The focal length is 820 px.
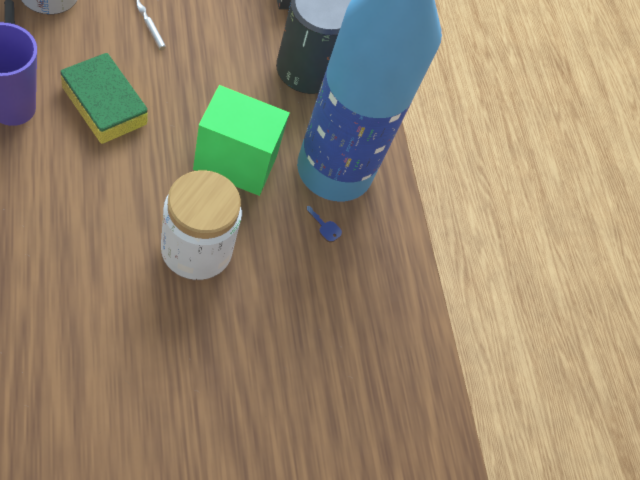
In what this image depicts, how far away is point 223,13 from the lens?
988mm

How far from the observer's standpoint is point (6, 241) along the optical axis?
0.796 m

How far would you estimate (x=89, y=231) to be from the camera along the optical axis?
2.687 ft

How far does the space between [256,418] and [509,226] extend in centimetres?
120.6

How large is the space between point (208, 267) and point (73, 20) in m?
0.360

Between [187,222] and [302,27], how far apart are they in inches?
10.61

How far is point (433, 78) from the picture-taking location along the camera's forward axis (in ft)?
6.596

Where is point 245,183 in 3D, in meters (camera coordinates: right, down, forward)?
(-0.079, -0.060, 0.867)

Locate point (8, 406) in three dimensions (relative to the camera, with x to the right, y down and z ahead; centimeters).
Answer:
(-27.7, 14.8, 72.4)

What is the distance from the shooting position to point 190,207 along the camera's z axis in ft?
2.427

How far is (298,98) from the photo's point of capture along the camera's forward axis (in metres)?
0.952

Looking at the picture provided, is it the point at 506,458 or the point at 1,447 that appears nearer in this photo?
the point at 1,447

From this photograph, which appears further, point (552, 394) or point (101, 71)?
point (552, 394)

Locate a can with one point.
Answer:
(309,42)

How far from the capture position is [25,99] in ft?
2.705

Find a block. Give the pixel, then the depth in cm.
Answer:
(239, 139), 80.8 cm

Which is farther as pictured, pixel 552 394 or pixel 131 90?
pixel 552 394

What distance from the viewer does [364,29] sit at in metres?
0.690

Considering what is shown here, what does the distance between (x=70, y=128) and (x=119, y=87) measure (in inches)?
2.68
